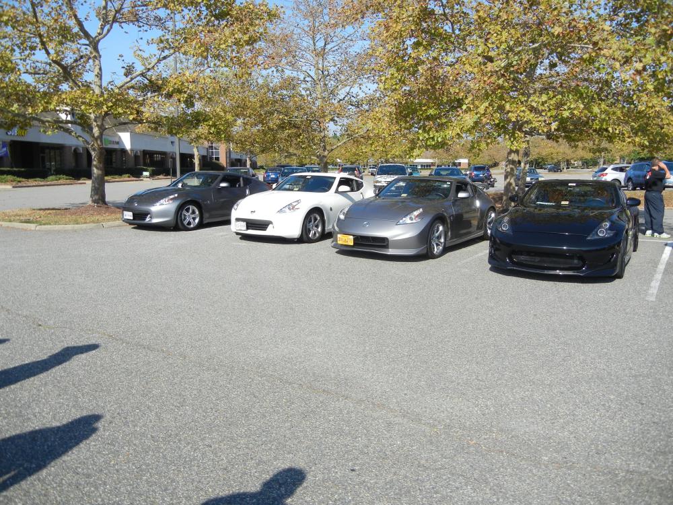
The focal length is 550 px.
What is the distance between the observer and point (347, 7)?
61.6ft

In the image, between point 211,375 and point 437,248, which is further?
point 437,248

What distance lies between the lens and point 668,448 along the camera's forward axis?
319 centimetres

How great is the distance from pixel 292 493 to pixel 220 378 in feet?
5.10

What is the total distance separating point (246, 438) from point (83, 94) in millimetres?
12433

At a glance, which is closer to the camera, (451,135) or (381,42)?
(451,135)

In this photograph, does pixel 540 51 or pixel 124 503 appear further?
pixel 540 51

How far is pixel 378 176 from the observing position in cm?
3288

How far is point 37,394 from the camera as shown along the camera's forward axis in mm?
3795

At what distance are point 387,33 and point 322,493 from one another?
41.3ft

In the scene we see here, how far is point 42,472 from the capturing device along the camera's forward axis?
289cm

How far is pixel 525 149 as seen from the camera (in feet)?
77.9

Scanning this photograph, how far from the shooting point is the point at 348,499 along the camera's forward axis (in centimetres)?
271

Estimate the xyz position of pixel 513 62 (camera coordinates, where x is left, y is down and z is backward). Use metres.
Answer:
(-3.74, -4.03, -11.62)

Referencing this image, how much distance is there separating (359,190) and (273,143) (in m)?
10.9

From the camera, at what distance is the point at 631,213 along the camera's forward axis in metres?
9.91

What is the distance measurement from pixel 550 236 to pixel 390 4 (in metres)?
8.74

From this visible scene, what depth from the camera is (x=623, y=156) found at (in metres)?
78.7

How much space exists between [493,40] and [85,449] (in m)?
11.0

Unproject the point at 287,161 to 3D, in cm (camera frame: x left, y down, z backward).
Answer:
(690, -1279, -7750)

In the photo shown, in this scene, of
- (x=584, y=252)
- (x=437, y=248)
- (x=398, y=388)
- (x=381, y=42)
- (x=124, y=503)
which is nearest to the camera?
(x=124, y=503)

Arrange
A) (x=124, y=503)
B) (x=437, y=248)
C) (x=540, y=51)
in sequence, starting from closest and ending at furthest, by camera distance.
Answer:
(x=124, y=503) → (x=437, y=248) → (x=540, y=51)

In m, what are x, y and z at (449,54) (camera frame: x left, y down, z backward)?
(-2.82, -4.93, -13.63)
